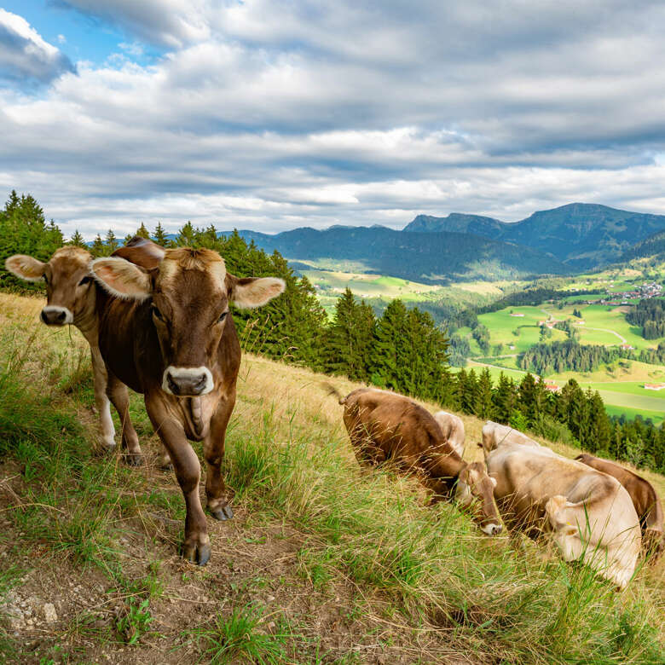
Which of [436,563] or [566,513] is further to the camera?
[566,513]

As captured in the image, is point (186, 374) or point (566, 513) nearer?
point (186, 374)

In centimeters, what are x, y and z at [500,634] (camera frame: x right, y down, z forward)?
(117, 209, 304)

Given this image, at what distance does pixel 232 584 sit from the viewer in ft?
10.1

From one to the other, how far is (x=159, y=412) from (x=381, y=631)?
2.26 m

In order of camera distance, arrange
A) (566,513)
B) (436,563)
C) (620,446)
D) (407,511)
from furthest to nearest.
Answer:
(620,446) > (566,513) > (407,511) > (436,563)

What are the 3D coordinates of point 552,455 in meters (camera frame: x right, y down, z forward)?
(3.96, 2.22, 7.89)

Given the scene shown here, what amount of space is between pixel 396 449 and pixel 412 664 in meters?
4.48

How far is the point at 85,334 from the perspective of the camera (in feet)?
18.4

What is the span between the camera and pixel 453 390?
162ft

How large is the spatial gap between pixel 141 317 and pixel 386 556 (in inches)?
113

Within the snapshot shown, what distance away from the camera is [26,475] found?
3559 millimetres

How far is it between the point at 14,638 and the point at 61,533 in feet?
2.36

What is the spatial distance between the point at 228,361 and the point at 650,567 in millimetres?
7105

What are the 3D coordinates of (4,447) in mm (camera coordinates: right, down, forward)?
(-2836, 992, 3793)

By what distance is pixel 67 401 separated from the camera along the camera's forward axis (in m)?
5.57

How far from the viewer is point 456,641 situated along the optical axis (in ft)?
9.78

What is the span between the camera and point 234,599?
2955 millimetres

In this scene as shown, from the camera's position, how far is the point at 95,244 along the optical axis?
56.2 metres

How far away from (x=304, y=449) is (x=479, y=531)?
2.44m

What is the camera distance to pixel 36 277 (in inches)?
217

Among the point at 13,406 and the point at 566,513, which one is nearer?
the point at 13,406

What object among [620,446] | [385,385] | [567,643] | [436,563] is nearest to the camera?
[567,643]
